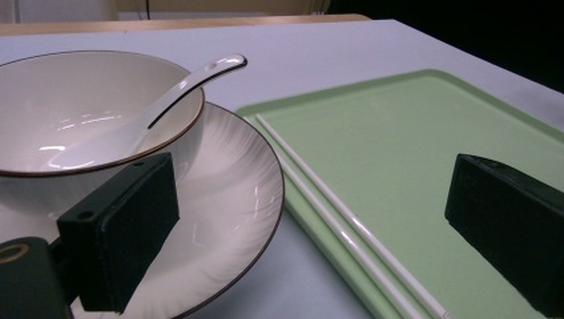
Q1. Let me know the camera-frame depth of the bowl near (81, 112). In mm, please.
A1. Approx. 185 mm.

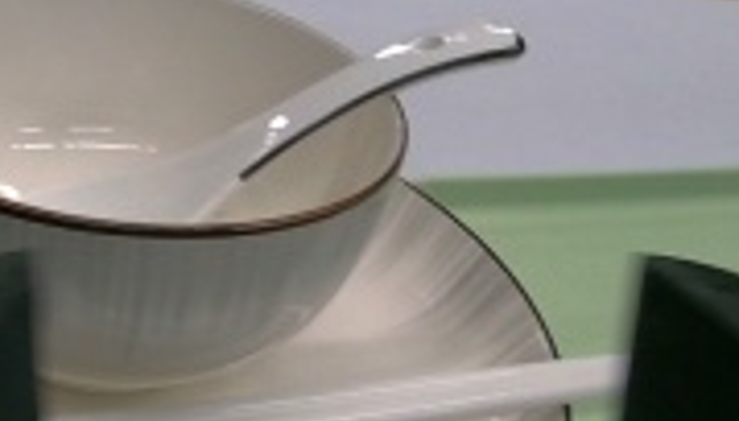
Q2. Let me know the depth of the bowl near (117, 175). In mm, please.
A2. Approx. 213 mm.

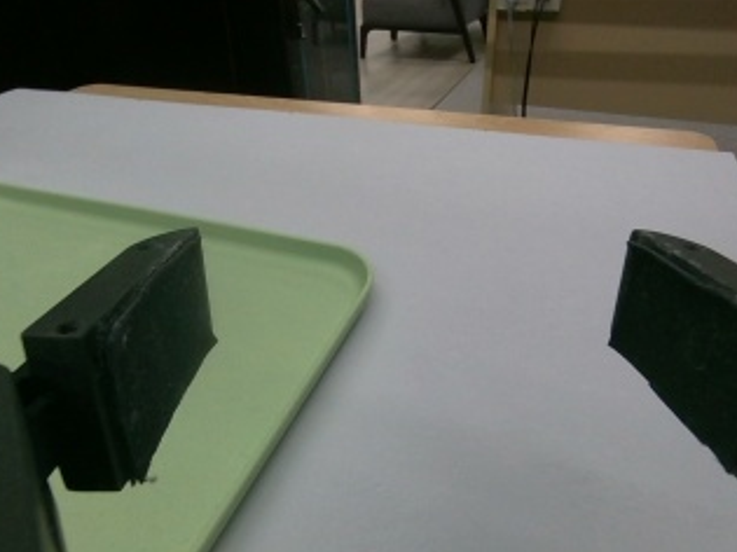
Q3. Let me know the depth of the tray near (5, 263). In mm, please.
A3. Approx. 318 mm.

